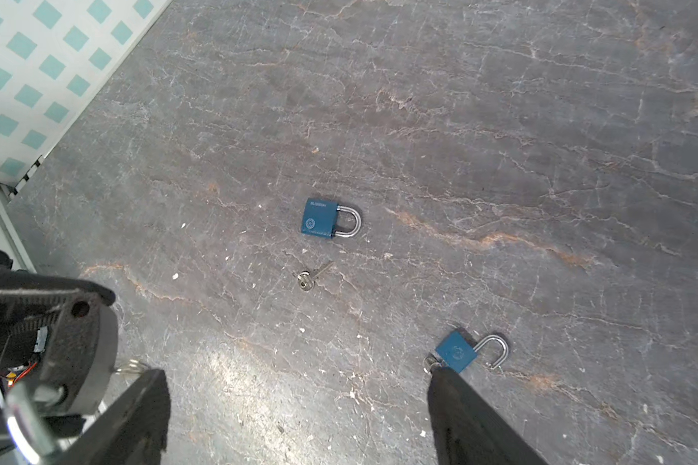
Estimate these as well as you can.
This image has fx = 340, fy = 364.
If we only count the gripper's forward direction, how far is the smaller blue padlock located at column 322, row 210 from the fingertips?
Approx. 26.0 cm
If we only count the gripper's forward direction, how far is the small blue lock located at column 455, row 350 from the fingertips?
Approx. 14.4 cm
If we only count the gripper's forward direction, how far is the key located at column 309, row 276 from the fingertips?
Approx. 22.9 cm
